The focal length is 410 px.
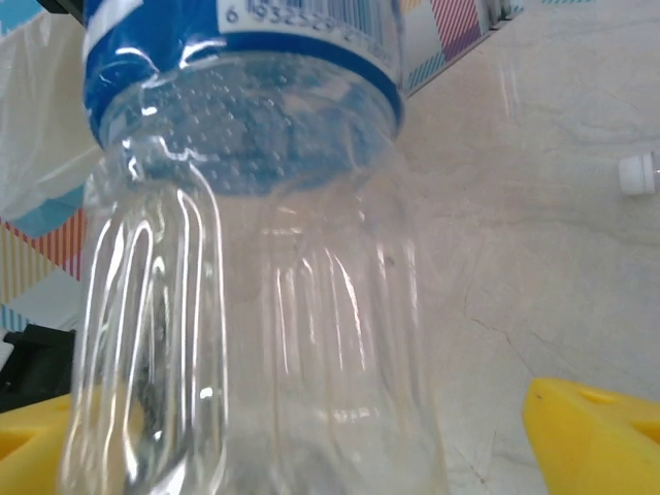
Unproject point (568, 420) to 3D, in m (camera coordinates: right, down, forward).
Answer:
(0.047, 0.033, 0.077)

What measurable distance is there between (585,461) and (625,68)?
0.511m

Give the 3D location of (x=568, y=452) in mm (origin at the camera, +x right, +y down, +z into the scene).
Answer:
(47, 39, 77)

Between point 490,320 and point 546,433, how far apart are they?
0.238 metres

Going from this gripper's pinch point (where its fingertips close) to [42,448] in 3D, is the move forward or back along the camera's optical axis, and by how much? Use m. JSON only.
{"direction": "back", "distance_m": 0.029}

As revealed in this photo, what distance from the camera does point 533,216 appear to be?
0.357 m

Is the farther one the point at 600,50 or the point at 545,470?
the point at 600,50

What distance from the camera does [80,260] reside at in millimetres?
575

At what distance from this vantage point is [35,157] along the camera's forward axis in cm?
29.9

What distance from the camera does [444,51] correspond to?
0.707 m

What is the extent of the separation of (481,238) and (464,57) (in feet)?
1.259

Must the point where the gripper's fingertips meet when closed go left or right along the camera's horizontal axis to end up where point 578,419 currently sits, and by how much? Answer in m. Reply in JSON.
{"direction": "right", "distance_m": 0.045}

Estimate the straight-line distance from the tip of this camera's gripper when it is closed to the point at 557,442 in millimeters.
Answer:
47

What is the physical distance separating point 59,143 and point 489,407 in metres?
0.357

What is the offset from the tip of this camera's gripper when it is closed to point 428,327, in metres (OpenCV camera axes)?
(0.082, 0.029, 0.236)

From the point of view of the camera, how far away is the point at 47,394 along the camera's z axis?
0.273 metres

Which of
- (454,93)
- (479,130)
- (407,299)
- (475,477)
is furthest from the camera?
(454,93)

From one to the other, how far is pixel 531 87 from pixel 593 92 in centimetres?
7.3

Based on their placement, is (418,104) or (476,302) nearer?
(476,302)

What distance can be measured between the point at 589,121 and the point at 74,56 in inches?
17.85

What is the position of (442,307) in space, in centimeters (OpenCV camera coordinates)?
(9.8, 4.9, 33.6)

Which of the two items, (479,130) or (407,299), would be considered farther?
(479,130)

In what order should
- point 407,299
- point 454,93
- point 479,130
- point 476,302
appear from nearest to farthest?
point 476,302, point 407,299, point 479,130, point 454,93

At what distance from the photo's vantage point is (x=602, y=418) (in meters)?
0.070

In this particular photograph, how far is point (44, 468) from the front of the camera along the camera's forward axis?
63 millimetres

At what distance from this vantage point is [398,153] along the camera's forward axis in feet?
1.695

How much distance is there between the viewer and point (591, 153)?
37.7cm
